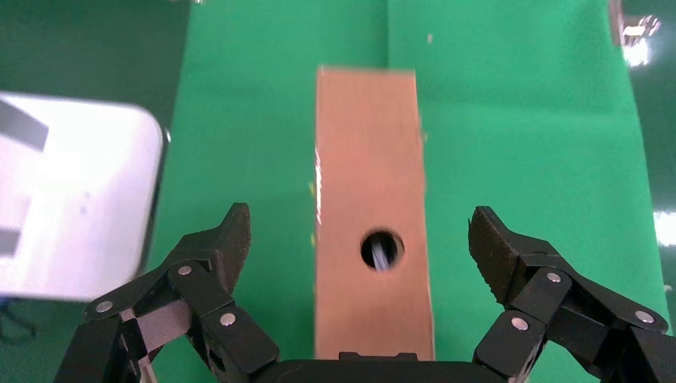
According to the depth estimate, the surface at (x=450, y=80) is 45.3 cm from the camera.
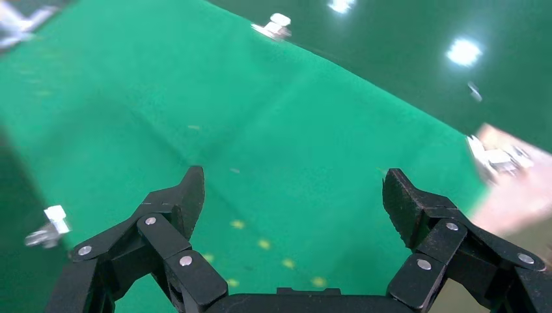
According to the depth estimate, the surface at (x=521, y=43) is 48.2 cm from the camera.
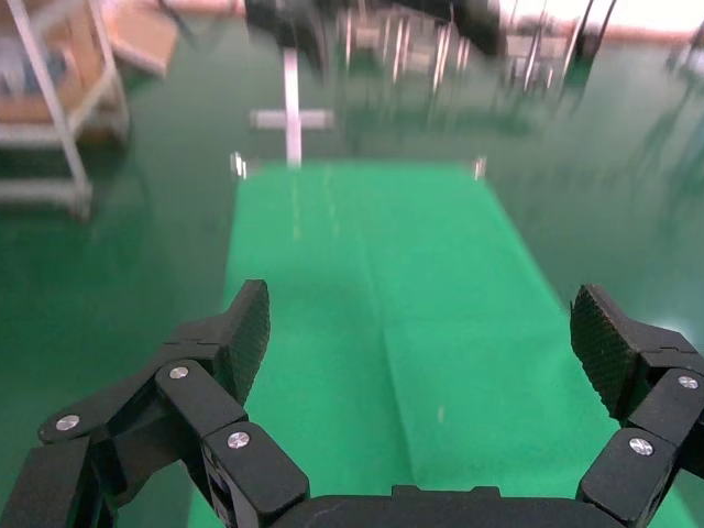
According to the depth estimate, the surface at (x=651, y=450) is 7.7 cm from the camera.
